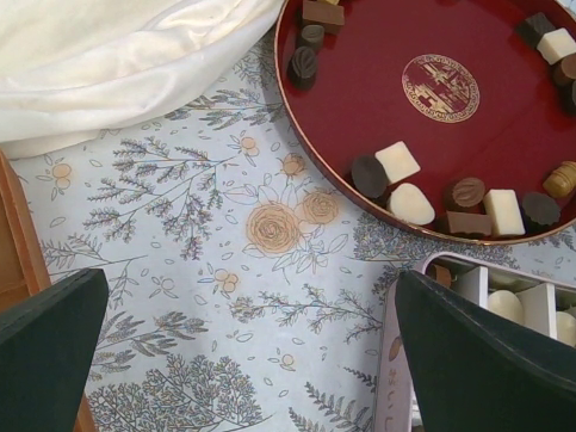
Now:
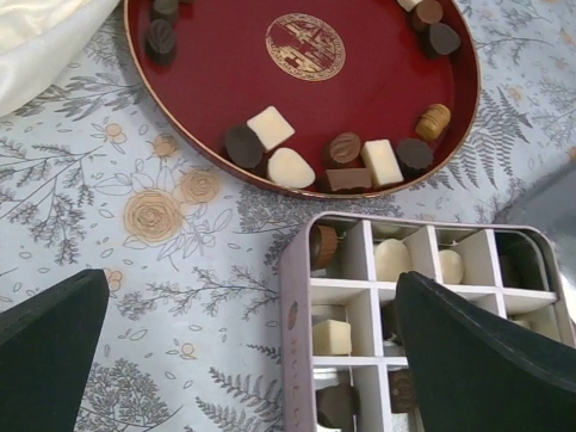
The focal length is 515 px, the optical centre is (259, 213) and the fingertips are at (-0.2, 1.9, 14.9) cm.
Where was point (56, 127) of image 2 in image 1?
[198, 133]
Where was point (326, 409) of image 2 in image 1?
out of view
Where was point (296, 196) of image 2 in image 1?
[413, 232]
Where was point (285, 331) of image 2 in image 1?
[384, 361]
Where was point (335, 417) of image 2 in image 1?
out of view
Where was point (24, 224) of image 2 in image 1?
[158, 217]
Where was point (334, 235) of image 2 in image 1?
[448, 277]
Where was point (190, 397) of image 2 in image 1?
[283, 406]
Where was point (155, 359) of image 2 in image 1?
[256, 363]
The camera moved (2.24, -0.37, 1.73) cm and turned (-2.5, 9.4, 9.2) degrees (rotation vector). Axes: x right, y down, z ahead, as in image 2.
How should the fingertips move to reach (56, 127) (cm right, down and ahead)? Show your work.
In image 1: (198, 133)
Lens distortion: small
Without the rotation = (198, 133) rotated by (2.5, -9.4, -9.2) degrees = (95, 125)
Disparity in x = 95 − 56 = 39 px
Pixels from centre = 95 − 259 = -164 px
Depth = (focal length × move right − pixels from centre × move ahead) / disparity = (515 × 2.24 − (-164) × 1.73) / 39 = (1153.6 − (-283.72)) / 39 = 1437.32 / 39 = 36.9 cm
Right of the camera = (x − centre x) × depth / focal length = (56 − 259) × 36.9 / 515 = -14.5 cm
Down from the camera = (y − centre y) × depth / focal length = (127 − 213) × 36.9 / 515 = -6.2 cm
Offset = (right, down, depth) − fingertips = (-14.5, -6.2, 36.9) − (-0.2, 1.9, 14.9) = (-14.3, -8.1, 22.0) cm
Would the fingertips close on that exact spot? no
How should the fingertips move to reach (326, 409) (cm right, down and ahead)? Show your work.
In image 1: out of view, so can't triangulate
Depth ≈ 30.9 cm
Right of the camera = (x − centre x) × depth / focal length = (326 − 259) × 30.9 / 515 = 4.0 cm
Down from the camera = (y − centre y) × depth / focal length = (409 − 213) × 30.9 / 515 = 11.8 cm
Offset = (right, down, depth) − fingertips = (4.0, 11.8, 30.9) − (-0.2, 1.9, 14.9) = (4.2, 9.9, 16.0) cm
Would the fingertips close on that exact spot? no
